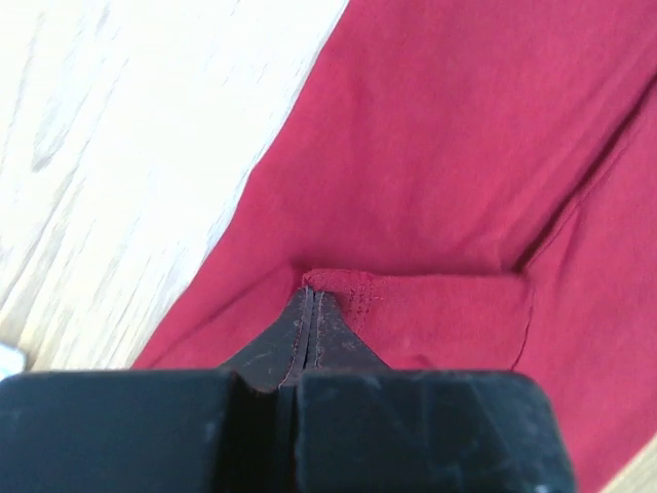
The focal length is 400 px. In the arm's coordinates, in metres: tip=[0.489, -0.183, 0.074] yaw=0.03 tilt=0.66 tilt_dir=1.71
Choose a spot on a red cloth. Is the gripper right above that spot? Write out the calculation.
Red cloth: at (462, 156)
Where the gripper would land: (326, 264)
Error right in the image ≈ 0.062 m
Error up in the image ≈ 0.050 m
Image right, in the arm's axes = (cos(yaw), sin(yaw)) = (cos(0.03), sin(0.03)) = (1.000, 0.030)
Image up, in the arm's axes = (-sin(yaw), cos(yaw)) = (-0.030, 1.000)
Move = error right × image right + error up × image up = 0.062 × (1.000, 0.030) + 0.050 × (-0.030, 1.000) = (0.060, 0.052) m
New position = tip + move = (0.489, -0.183) + (0.060, 0.052) = (0.549, -0.131) m
Length of the move = √(0.060² + 0.052²) = 0.079 m
Lined up (within 0.02 m)? 0.079 ≥ 0.02, so no
